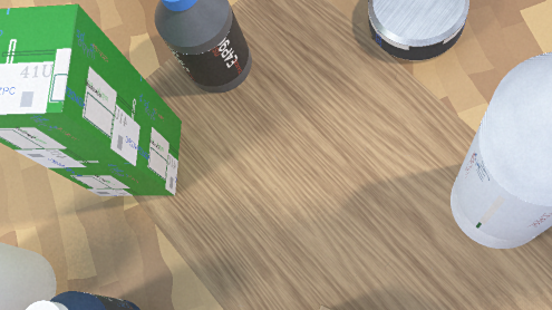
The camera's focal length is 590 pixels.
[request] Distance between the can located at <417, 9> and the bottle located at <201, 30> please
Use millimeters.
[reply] Around 185 millimeters
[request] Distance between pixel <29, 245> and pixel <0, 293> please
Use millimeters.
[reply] Around 95 millimeters
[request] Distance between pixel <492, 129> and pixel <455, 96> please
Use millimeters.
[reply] Around 212 millimeters
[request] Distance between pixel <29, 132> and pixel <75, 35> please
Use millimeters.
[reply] Around 70 millimeters
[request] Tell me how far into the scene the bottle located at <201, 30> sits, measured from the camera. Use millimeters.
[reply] Around 459 millimeters
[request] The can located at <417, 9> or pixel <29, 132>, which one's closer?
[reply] Pixel <29, 132>
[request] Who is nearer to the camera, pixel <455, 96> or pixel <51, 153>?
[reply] Pixel <51, 153>
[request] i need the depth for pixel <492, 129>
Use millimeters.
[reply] Around 307 millimeters
